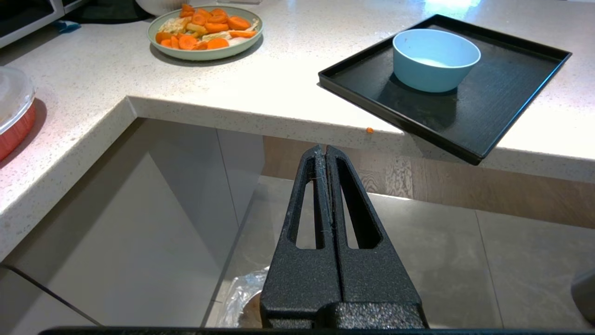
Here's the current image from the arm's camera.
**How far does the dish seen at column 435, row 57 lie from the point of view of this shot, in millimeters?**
474 millimeters

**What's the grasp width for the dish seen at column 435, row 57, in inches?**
4.4 inches

